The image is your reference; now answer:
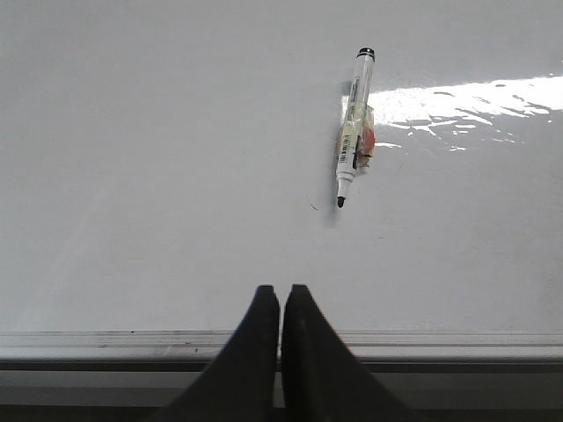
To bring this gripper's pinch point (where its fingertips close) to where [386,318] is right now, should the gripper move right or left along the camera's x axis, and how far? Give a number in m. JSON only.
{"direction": "right", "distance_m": 0.074}

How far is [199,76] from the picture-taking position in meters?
0.394

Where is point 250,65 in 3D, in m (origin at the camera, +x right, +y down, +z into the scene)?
(-0.029, -0.117, 0.397)

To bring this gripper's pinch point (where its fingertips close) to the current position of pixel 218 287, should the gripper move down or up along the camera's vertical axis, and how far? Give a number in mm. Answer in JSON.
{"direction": "down", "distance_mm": 36}

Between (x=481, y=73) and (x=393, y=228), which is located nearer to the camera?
(x=393, y=228)

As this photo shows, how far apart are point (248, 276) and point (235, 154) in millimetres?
103

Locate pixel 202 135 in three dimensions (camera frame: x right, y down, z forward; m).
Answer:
(-0.068, -0.049, 0.370)

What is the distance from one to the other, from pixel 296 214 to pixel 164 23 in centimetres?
23.5

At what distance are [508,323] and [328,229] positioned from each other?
0.457 feet

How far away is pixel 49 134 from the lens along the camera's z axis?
376 millimetres

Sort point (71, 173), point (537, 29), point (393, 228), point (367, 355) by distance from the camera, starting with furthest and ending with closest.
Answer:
point (537, 29) → point (71, 173) → point (393, 228) → point (367, 355)

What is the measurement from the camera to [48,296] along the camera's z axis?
323 millimetres

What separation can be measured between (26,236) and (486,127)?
378 mm

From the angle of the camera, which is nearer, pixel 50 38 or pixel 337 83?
pixel 337 83

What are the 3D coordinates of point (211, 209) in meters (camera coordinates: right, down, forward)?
(-0.056, 0.013, 0.343)

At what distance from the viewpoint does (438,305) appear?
12.20 inches

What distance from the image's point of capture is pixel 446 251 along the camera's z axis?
0.323m

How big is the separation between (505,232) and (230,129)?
0.760ft

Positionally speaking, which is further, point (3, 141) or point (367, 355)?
point (3, 141)

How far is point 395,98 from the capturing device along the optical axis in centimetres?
37.7

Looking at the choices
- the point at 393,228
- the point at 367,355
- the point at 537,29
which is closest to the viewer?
the point at 367,355

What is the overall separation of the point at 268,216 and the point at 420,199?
0.119 metres

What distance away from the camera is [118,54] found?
0.408 meters

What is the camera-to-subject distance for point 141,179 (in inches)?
14.00

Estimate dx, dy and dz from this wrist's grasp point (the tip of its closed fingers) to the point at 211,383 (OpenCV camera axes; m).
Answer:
(-0.011, -0.003, -0.047)

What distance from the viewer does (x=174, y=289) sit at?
32.0 centimetres

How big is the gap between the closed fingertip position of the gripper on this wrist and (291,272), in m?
0.207
